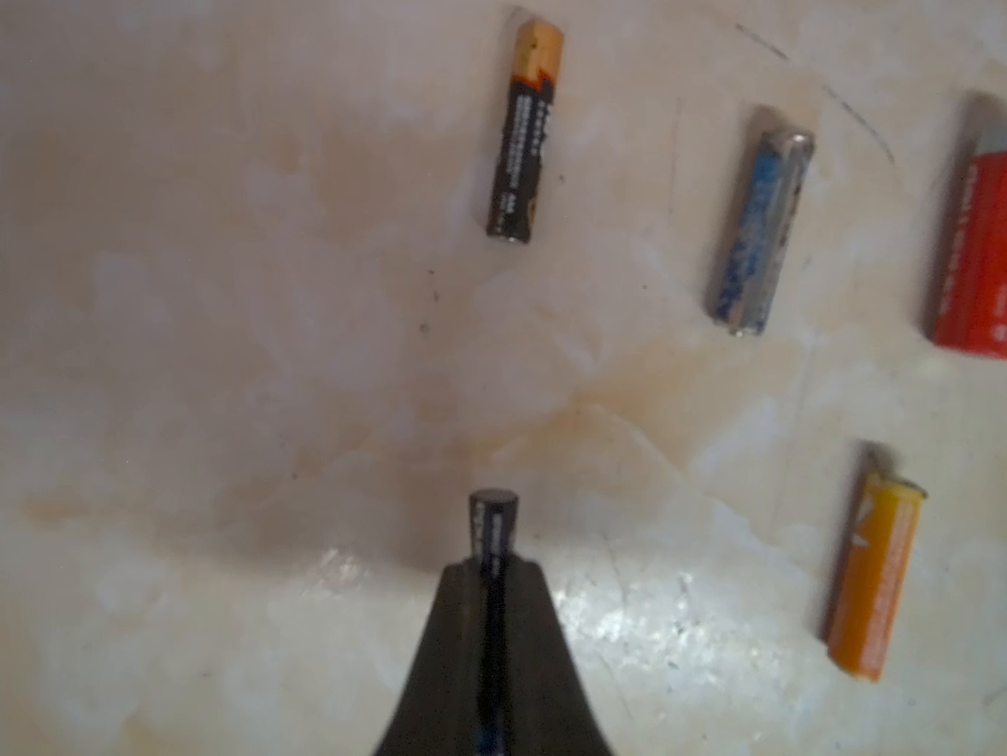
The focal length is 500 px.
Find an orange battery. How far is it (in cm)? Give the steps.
Location: (889, 506)
Edges: (848, 672), (897, 477)
Apparent span = √((897 - 848)² + (672 - 477)²) = 201 px
Actual span ≈ 4.3 cm
Distance = focal length × actual span / apparent span = 500 × 4.3 / 201 = 10.7 cm
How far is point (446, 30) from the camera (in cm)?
11.1
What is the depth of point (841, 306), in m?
0.115
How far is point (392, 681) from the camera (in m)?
0.117
